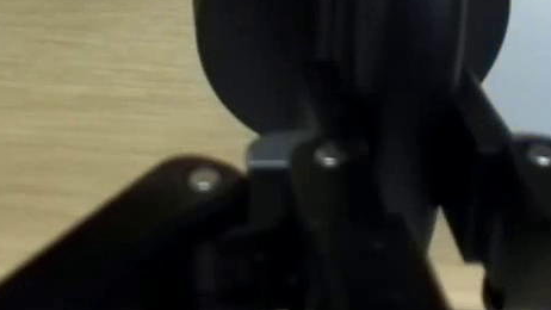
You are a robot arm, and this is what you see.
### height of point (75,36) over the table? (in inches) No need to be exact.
0in.

